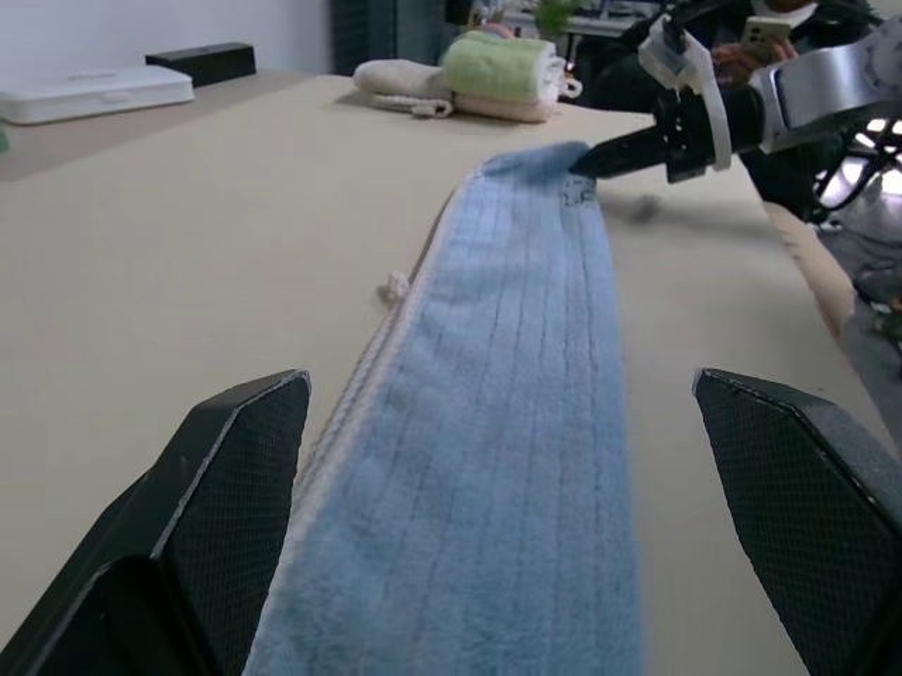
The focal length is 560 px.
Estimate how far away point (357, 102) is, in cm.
71.9
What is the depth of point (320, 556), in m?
0.165
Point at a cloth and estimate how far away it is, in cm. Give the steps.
Position in the image: (484, 64)
Endpoints: (443, 59), (559, 75)
Apparent size = √((559 − 443)² + (75 − 59)²) = 117 px
Real size ≈ 14.9 cm
Distance = focal length × real size ÷ apparent size = 560 × 14.9 ÷ 117 = 71.3 cm
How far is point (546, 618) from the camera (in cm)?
15.9
